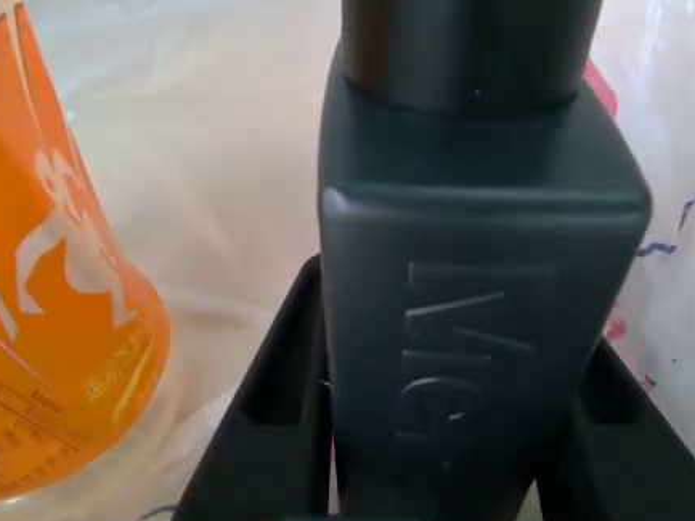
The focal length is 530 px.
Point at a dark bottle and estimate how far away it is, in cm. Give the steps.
Pixel: (487, 193)
Opposite edges: (325, 277), (623, 277)
Span in the image = 623 - 325 = 298 px
Physical span: about 3.5 cm
Distance from the camera = focal length * physical span / span in the image = 530 * 3.5 / 298 = 6.2 cm
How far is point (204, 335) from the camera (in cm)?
17.3
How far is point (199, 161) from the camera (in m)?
0.20
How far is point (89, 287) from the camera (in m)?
0.10
